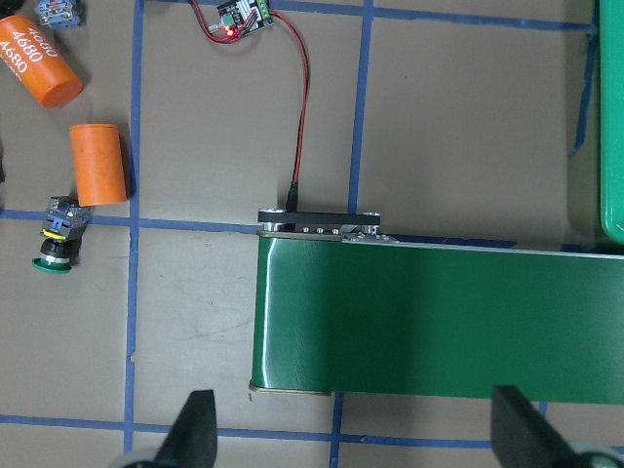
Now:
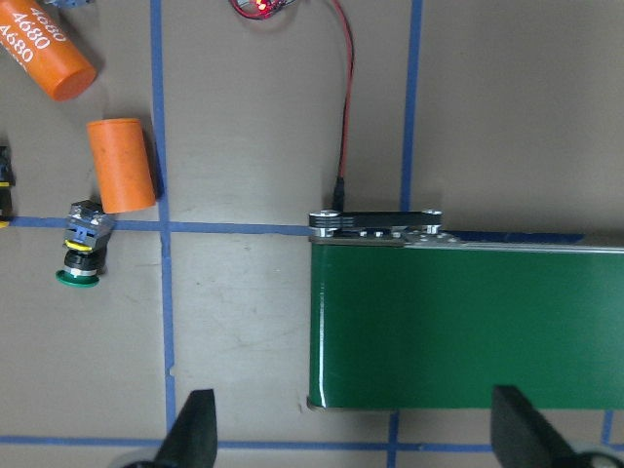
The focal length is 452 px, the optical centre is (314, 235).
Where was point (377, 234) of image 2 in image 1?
[319, 230]
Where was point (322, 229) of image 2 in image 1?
[269, 224]
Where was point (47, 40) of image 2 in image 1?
[40, 55]
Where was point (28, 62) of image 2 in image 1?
[22, 73]
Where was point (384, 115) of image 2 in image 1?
[334, 130]
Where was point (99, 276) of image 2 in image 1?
[72, 265]
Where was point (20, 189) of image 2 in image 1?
[8, 185]
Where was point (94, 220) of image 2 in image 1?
[70, 213]
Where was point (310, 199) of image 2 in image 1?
[267, 201]
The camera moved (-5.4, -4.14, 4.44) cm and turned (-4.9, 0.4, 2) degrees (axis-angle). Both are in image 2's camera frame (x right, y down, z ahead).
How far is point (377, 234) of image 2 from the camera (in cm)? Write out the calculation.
Match in image 1: (319, 230)
Lens distortion: small
Without the rotation = (319, 230) rotated by (4.9, -0.4, -2) degrees = (315, 191)
Disparity in x = 315 - 377 = -62 px
Pixels from centre = 315 - 314 = 1 px
Depth = (focal length * move right - pixels from centre * move ahead) / disparity = (452 * (-5.4) - 1 * 4.44) / (-62) = (-2440.8 - 4.44) / (-62) = -2445.24 / (-62) = 39.4 cm
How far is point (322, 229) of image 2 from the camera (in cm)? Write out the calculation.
Match in image 1: (269, 224)
Lens distortion: small
Without the rotation = (269, 224) rotated by (4.9, -0.4, -2) degrees = (265, 187)
Disparity in x = 265 - 322 = -57 px
Pixels from centre = 265 - 314 = -49 px
Depth = (focal length * move right - pixels from centre * move ahead) / disparity = (452 * (-5.4) - (-49) * 4.44) / (-57) = (-2440.8 - (-217.56)) / (-57) = -2223.24 / (-57) = 39.0 cm
